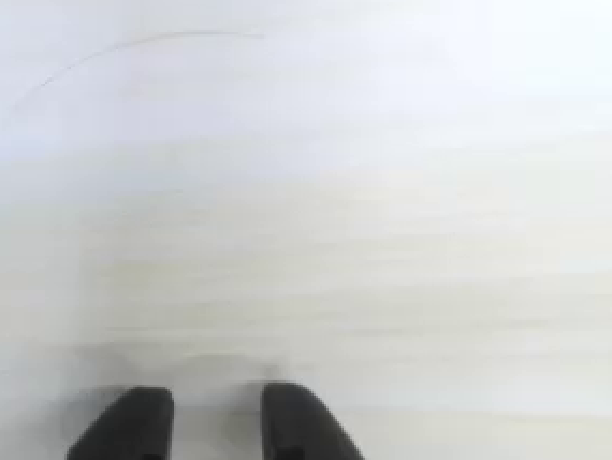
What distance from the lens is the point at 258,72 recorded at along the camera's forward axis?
0.405ft

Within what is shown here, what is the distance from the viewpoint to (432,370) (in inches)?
5.14

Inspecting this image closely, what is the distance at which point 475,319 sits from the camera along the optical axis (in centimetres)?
13.1

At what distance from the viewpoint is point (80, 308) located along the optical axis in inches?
4.79

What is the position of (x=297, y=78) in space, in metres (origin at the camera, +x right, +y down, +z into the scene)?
(-0.001, -0.025, 0.125)

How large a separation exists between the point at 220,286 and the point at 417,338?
0.033 metres

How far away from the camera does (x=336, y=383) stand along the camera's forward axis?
12.9cm

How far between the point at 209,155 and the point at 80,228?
0.98 inches

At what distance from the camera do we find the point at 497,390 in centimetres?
13.2

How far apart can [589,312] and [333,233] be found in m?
0.041

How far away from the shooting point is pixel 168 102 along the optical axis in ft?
0.399

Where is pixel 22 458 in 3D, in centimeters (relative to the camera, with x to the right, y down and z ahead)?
(-4.7, 3.9, 12.2)

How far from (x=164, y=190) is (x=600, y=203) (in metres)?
0.069

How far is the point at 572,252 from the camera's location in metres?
0.132

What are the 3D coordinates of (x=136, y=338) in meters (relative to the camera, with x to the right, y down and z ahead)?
(-0.028, 0.018, 0.123)

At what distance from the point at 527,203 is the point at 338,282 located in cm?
3.2

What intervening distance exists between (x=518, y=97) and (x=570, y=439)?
0.055m

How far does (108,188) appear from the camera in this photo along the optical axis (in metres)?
0.121
